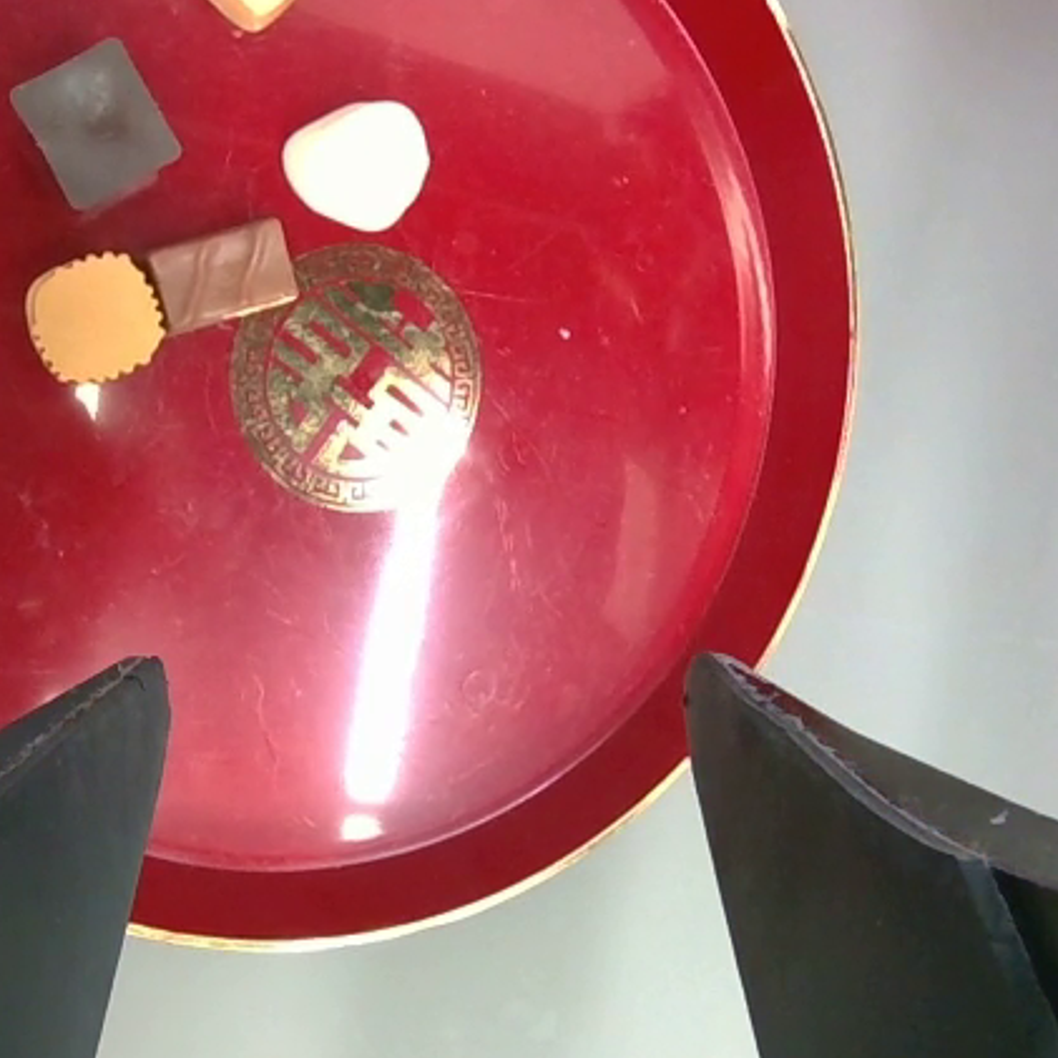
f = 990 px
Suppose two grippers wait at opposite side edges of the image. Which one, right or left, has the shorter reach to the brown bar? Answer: left
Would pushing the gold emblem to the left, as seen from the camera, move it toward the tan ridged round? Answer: yes
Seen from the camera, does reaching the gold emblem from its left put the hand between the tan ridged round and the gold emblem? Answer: yes
